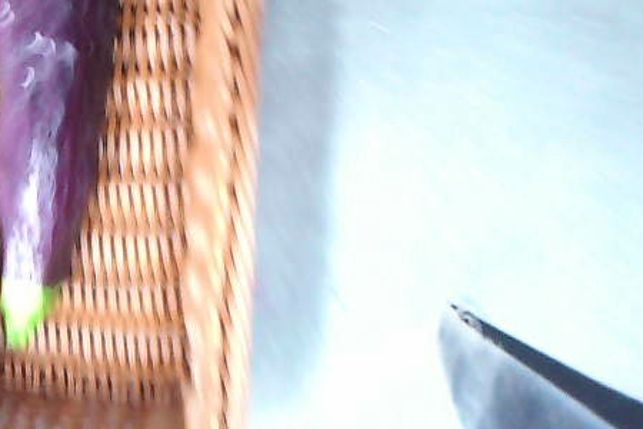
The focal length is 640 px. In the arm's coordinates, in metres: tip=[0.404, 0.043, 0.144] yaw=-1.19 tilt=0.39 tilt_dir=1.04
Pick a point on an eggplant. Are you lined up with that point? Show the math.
Eggplant: pixel (47, 93)
Going straight down, the gripper lands at: (306, 237)
Gap right in the picture: about -0.081 m
Gap up in the picture: about 0.053 m
Picture right, in the arm's axes = (cos(yaw), sin(yaw)) = (cos(-1.19), sin(-1.19)) = (0.372, -0.928)
Picture up, in the arm's axes = (-sin(yaw), cos(yaw)) = (0.928, 0.372)
Move = gap right * picture right + gap up * picture up = -0.081 * (0.372, -0.928) + 0.053 * (0.928, 0.372) = (0.019, 0.095) m
New position = tip + move = (0.404, 0.043) + (0.019, 0.095) = (0.423, 0.138) m
Distance to move = sqrt(0.019^2 + 0.095^2) = 0.097 m
Lined up (within 0.02 m)? 0.097 >= 0.02, so no
